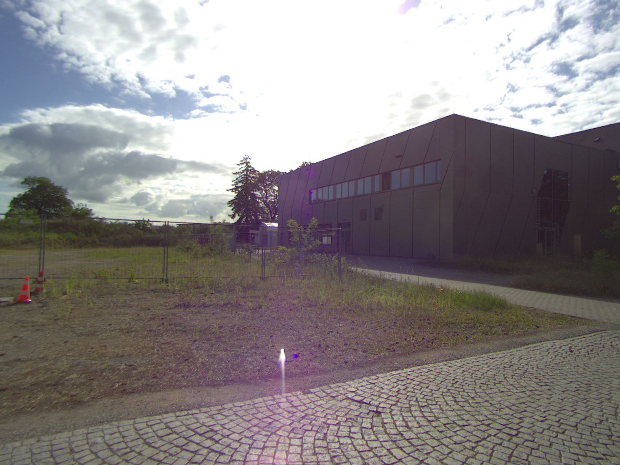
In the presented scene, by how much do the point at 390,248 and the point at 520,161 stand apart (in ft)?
39.6

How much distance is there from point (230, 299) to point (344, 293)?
2869 millimetres

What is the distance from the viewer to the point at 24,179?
2985 inches

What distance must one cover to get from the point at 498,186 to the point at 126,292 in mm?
28164

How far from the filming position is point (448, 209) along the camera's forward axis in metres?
27.2

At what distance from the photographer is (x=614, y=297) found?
35.8 ft

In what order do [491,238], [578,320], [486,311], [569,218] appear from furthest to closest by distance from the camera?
[569,218], [491,238], [486,311], [578,320]

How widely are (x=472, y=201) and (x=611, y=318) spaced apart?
70.3 feet

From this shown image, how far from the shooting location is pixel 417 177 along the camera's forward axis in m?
31.0

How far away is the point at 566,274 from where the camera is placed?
13.4 meters

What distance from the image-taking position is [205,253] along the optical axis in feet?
90.0

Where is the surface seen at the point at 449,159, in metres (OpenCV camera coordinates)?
(9.88, -4.93, 27.21)

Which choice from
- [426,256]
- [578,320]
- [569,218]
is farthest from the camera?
[569,218]

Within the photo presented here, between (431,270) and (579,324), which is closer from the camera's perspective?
(579,324)

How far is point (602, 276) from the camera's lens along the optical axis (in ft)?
40.5

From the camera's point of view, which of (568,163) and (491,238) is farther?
(568,163)

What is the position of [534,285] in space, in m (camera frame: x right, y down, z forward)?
(7.43, 1.69, 12.75)

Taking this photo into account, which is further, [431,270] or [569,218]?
[569,218]

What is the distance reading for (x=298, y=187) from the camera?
47.2m

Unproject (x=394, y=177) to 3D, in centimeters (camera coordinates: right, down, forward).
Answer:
(770, -477, 3484)

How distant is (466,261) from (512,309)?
12.9 meters

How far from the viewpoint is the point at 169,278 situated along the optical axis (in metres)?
11.7

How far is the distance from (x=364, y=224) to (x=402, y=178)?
5373mm
